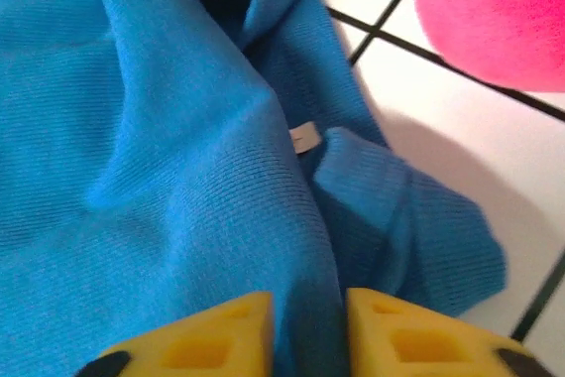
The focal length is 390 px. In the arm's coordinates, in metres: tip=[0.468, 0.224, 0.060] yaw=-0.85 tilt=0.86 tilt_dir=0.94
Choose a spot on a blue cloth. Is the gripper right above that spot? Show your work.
Blue cloth: pixel (153, 196)
Where the gripper would land: (309, 311)
Error right in the picture ≈ -0.057 m
Error up in the picture ≈ 0.038 m
Picture right, in the arm's axes = (cos(yaw), sin(yaw)) = (cos(-0.85), sin(-0.85)) = (0.660, -0.751)
Picture up, in the arm's axes = (-sin(yaw), cos(yaw)) = (0.751, 0.660)
Move = error right * picture right + error up * picture up = -0.057 * (0.660, -0.751) + 0.038 * (0.751, 0.660) = (-0.009, 0.068) m
New position = tip + move = (0.468, 0.224) + (-0.009, 0.068) = (0.459, 0.292) m
Distance to move = sqrt((-0.009)^2 + 0.068^2) = 0.069 m
Lined up (within 0.02 m)? 0.069 >= 0.02, so no
